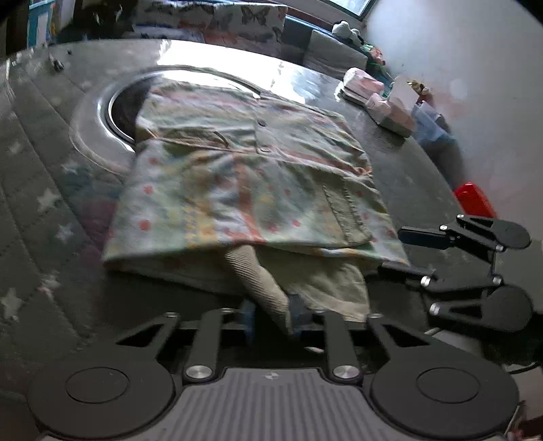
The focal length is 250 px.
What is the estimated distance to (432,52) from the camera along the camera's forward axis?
1449 mm

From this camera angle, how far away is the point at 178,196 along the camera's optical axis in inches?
7.38

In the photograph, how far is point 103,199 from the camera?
0.178m

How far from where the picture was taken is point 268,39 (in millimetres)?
1478

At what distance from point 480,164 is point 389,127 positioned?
4.843 ft

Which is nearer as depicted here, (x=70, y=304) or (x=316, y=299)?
(x=70, y=304)

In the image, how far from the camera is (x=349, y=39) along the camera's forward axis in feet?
5.628

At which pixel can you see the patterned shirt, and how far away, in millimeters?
[251,176], 227 millimeters

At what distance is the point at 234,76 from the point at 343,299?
43.2cm

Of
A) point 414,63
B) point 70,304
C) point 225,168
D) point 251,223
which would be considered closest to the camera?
point 70,304

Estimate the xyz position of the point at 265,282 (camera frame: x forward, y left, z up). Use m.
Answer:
(0.158, 0.005, -0.028)

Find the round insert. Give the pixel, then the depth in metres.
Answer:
(102, 112), 0.234 metres

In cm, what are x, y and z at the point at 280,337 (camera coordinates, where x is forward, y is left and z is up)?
(17.5, -0.6, -7.3)

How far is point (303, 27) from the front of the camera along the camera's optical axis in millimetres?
1526

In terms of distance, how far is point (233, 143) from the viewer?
0.907ft

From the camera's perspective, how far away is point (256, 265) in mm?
169

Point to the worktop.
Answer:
(41, 190)

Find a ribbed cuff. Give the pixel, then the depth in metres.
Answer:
(258, 282), 0.157 metres

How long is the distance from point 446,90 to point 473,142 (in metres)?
0.528

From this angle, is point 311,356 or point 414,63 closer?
point 311,356

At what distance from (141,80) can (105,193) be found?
0.249 m
